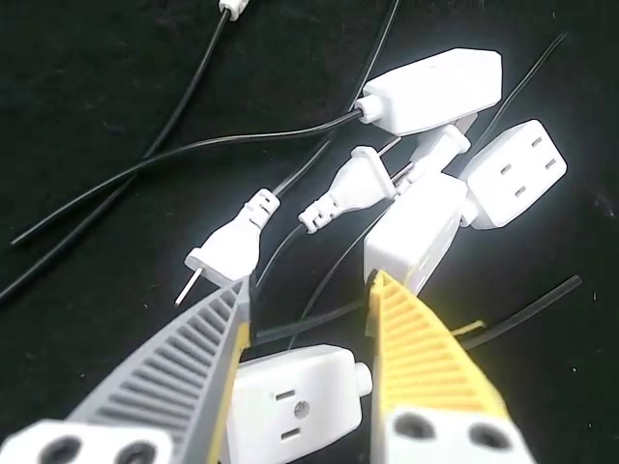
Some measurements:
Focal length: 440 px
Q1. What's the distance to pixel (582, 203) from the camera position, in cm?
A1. It's about 23.3 centimetres away.

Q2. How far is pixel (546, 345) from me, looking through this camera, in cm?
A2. Pixel (546, 345) sits about 21.2 centimetres away.

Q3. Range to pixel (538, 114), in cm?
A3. Estimated at 22.5 centimetres.

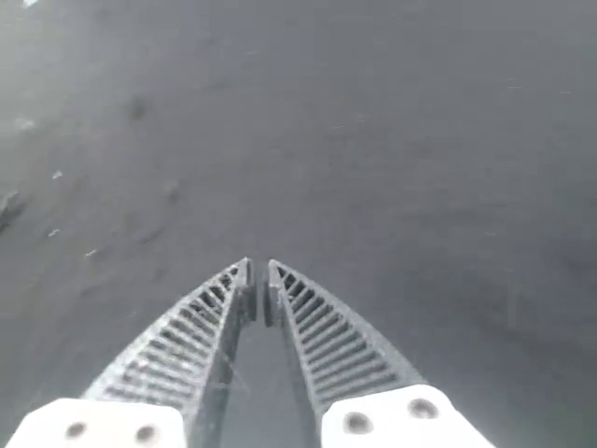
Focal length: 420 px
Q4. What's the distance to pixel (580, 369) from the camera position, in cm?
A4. It's about 18.4 centimetres away.

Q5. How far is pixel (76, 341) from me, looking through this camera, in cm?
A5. Pixel (76, 341) sits about 21.0 centimetres away.

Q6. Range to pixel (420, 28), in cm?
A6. Estimated at 28.6 centimetres.

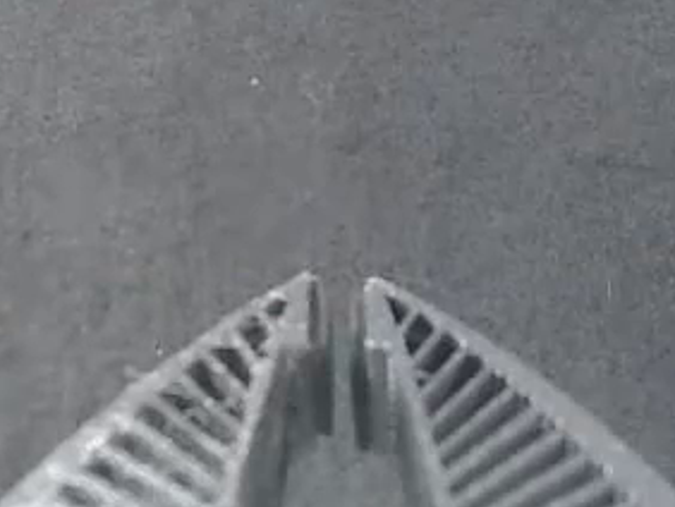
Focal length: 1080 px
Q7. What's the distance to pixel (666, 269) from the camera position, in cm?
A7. It's about 21.4 centimetres away.

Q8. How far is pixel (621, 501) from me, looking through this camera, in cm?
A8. Pixel (621, 501) sits about 10.1 centimetres away.

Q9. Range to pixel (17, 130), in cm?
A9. Estimated at 26.1 centimetres.

